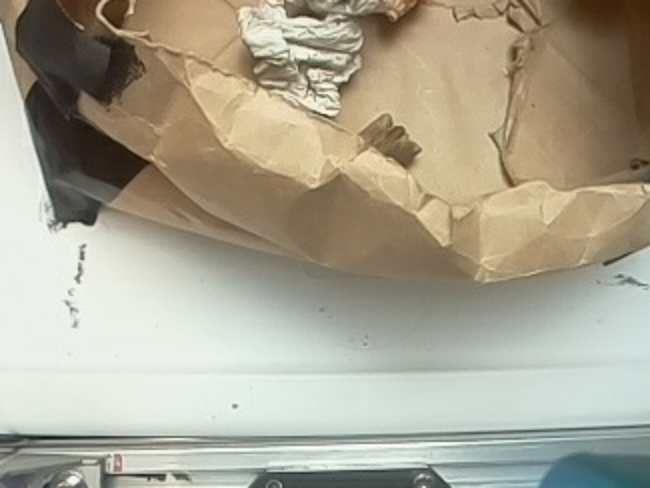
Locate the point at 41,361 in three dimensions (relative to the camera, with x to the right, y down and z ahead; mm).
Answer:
(-119, 49, 266)

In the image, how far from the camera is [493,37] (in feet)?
0.978

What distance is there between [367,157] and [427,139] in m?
0.128

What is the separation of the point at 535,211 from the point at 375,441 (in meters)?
0.133

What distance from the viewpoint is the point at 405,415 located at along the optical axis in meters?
0.275

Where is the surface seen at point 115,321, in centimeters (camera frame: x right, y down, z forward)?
(-8.8, 3.2, 27.1)

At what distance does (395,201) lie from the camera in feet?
0.558

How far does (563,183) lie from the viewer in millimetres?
291

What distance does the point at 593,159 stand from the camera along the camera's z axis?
0.293 metres

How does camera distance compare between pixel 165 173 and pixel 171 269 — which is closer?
pixel 165 173

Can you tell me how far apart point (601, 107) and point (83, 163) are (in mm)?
218

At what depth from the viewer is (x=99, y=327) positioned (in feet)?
0.886

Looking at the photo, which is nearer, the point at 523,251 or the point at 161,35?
the point at 523,251

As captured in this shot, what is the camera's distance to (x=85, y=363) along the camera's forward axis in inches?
10.54

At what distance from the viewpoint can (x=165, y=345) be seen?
0.890 ft

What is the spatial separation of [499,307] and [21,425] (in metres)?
0.207

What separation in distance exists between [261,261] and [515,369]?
11.6 centimetres

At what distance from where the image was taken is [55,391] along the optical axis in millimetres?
265

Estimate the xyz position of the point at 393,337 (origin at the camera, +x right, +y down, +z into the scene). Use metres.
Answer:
(0.029, 0.039, 0.278)

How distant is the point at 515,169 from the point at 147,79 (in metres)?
0.176

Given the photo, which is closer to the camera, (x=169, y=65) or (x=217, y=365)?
(x=169, y=65)
